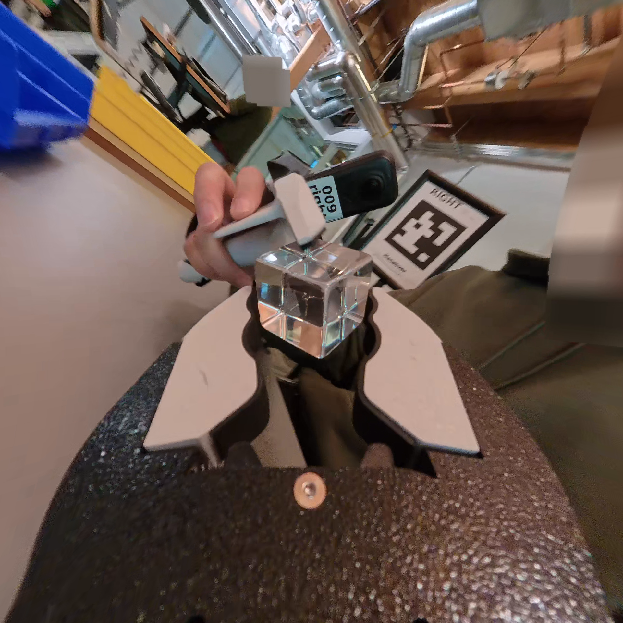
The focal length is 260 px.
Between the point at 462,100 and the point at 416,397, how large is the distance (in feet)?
12.261

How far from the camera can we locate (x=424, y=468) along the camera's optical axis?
0.061m

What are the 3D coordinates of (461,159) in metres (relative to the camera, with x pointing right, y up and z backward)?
(1.914, 1.943, -3.334)

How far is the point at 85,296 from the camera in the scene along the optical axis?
0.200 metres

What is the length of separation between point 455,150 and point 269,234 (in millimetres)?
4114

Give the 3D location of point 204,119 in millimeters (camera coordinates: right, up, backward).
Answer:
(-1071, 1927, -2619)

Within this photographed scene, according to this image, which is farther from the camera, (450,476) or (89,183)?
(89,183)

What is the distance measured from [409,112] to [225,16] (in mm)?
4184

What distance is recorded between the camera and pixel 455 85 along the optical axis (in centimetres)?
261.9

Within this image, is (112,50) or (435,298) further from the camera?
(112,50)

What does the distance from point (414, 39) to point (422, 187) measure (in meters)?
2.548

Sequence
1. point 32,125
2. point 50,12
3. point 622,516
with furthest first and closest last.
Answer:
1. point 50,12
2. point 32,125
3. point 622,516

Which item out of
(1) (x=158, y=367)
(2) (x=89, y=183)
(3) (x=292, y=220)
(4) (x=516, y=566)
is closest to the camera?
(4) (x=516, y=566)

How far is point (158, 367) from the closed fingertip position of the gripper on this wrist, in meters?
0.083

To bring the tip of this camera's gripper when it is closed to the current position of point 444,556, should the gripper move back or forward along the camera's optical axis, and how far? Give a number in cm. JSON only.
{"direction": "back", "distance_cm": 10.2}

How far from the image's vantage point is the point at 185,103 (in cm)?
293.8

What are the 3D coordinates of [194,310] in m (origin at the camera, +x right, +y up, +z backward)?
(-0.133, 0.002, -0.296)

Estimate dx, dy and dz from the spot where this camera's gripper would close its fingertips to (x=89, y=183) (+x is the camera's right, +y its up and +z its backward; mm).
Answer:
(-302, 164, -213)

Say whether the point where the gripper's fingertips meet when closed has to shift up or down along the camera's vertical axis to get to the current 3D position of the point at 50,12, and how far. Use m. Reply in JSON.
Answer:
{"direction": "up", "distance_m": 3.204}

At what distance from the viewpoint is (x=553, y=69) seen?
81.28 inches

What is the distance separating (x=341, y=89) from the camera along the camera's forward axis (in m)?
3.562

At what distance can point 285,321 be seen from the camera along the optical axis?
0.113 metres

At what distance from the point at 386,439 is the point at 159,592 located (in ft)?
0.169

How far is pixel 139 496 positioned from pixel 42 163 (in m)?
0.434

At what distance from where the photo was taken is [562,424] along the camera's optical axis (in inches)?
9.52

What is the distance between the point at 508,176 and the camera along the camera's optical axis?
2811 millimetres

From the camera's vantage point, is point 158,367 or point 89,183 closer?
point 158,367
